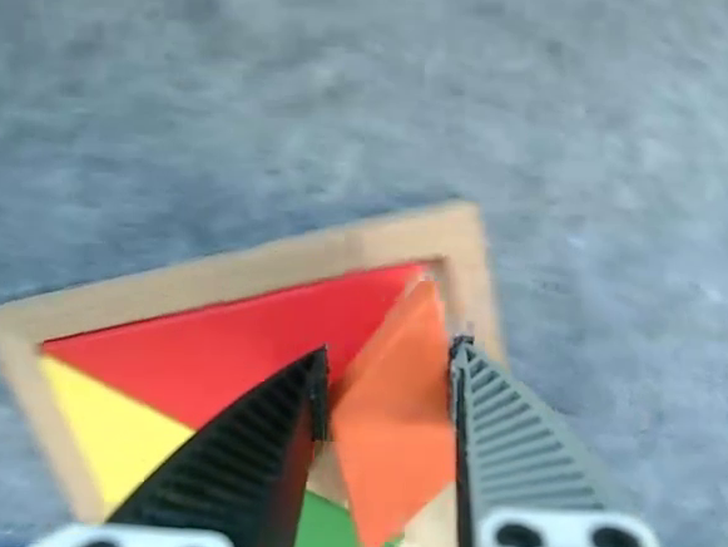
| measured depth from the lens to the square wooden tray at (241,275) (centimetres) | 13.3 |
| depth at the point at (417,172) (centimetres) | 13.6 |
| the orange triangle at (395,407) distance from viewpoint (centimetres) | 13.3 |
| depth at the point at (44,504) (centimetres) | 16.1 |
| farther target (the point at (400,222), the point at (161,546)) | point at (400,222) |
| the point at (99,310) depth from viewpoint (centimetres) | 13.5 |
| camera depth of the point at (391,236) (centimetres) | 13.2 |
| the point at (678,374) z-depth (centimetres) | 15.1 |
